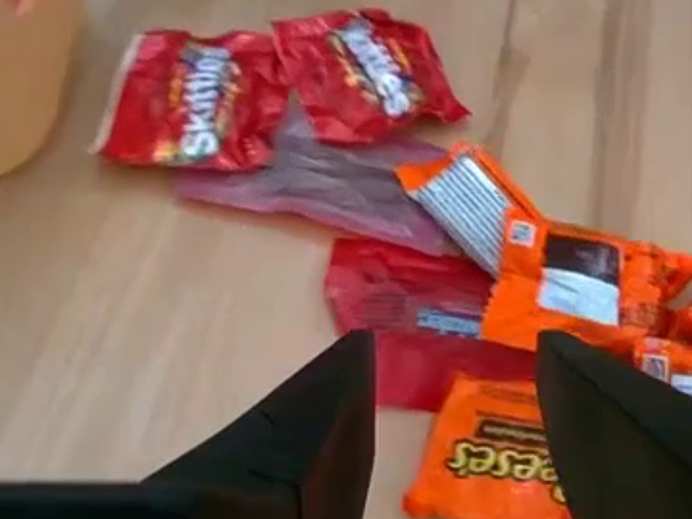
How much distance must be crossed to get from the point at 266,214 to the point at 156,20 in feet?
0.402

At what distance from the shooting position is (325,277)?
23.8 cm

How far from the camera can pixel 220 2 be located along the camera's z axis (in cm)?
30.9

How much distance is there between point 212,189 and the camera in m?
0.255

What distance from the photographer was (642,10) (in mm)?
306

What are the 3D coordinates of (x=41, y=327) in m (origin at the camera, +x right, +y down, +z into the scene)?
(-0.109, 0.025, 0.235)

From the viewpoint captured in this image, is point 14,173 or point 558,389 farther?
point 14,173

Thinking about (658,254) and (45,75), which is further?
(45,75)

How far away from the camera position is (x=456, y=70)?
0.289 metres

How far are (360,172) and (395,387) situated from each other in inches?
3.54

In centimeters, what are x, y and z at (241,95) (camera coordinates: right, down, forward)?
(-4.3, -6.9, 26.6)

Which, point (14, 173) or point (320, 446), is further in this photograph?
point (14, 173)

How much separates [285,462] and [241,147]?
205mm

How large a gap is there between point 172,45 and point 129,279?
0.363 feet

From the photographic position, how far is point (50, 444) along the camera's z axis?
0.216 metres

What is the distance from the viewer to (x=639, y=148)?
0.268 meters

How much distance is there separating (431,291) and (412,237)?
0.024 meters

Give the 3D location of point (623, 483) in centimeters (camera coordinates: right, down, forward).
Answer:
(3.3, 2.7, 7.2)

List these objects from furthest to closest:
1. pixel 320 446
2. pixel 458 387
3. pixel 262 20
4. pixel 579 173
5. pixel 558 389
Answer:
pixel 262 20
pixel 579 173
pixel 458 387
pixel 558 389
pixel 320 446

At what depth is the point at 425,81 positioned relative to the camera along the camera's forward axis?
0.899 ft

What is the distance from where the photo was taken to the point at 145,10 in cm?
30.6

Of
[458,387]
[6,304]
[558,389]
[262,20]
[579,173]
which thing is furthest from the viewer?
[262,20]

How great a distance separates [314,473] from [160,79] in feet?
0.787
